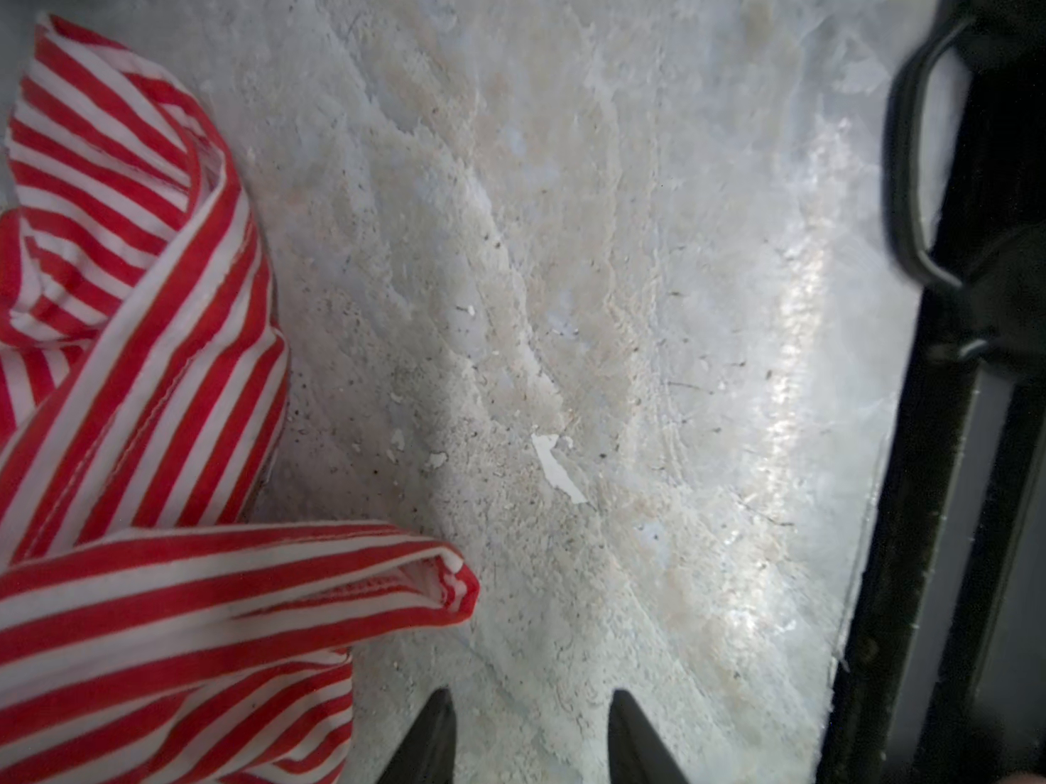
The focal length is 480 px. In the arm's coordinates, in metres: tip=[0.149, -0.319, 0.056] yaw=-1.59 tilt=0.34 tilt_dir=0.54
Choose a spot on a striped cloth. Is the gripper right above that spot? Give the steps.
Striped cloth: pixel (106, 655)
Spot straight below the gripper: (559, 582)
Offset right in the image ≈ -0.068 m
Offset up in the image ≈ 0.019 m (measured in the arm's xy plane; from this camera angle, the point appears below the landing spot)
Image right, in the arm's axes = (cos(yaw), sin(yaw)) = (cos(-1.59), sin(-1.59)) = (-0.019, -1.000)
Image up, in the arm's axes = (-sin(yaw), cos(yaw)) = (1.000, -0.019)
Move = offset right · image right + offset up · image up = -0.068 · (-0.019, -1.000) + 0.019 · (1.000, -0.019) = (0.020, 0.068) m
Target = tip + move = (0.149, -0.319) + (0.020, 0.068) = (0.169, -0.251) m
Distance to move = √(0.020² + 0.068²) = 0.071 m
Lined up (within 0.02 m)? 0.071 ≥ 0.02, so no
